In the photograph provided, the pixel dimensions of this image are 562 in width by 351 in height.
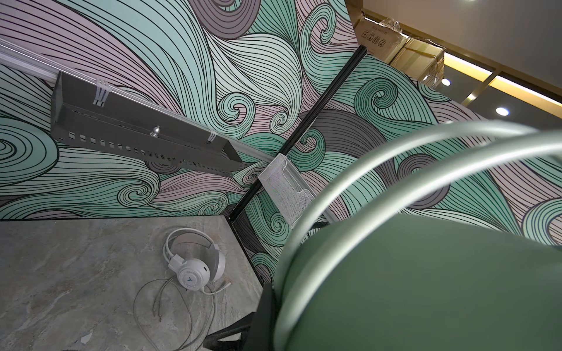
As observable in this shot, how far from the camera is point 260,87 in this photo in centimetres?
66.6

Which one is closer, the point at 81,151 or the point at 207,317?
the point at 81,151

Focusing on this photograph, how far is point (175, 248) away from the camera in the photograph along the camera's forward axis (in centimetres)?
70.7

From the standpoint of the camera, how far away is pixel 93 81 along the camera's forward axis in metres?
0.395

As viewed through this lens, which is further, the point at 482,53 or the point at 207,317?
the point at 482,53

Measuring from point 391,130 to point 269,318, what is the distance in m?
0.799

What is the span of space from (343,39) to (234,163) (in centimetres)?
59.5

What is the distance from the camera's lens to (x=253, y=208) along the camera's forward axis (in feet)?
3.369

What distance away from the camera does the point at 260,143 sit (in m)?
0.836

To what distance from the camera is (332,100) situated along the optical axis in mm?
853

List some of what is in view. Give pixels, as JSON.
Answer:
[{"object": "mint headset", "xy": [426, 288]}]

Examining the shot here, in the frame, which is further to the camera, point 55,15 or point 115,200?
point 115,200

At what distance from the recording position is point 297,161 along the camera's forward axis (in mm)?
919

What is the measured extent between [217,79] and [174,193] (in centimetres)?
43.7

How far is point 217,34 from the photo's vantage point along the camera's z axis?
1.609 feet

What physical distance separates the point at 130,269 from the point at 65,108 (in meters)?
0.444

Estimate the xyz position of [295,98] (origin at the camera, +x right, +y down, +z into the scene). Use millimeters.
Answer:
(73, -306, 784)

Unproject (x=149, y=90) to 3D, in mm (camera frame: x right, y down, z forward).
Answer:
(-316, -209, 490)
